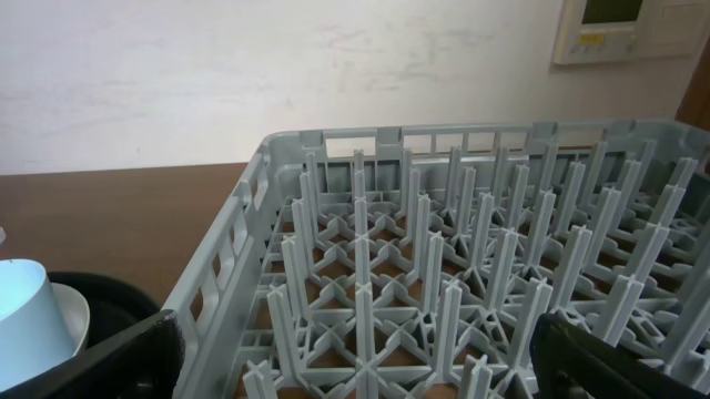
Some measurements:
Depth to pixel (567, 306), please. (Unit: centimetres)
29.6 cm

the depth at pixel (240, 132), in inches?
23.8 in

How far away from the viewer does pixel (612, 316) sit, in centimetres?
23.6 cm

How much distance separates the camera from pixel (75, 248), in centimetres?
43.0 cm

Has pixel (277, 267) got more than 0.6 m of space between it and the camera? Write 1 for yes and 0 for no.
0

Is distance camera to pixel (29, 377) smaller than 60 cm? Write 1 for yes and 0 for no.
1

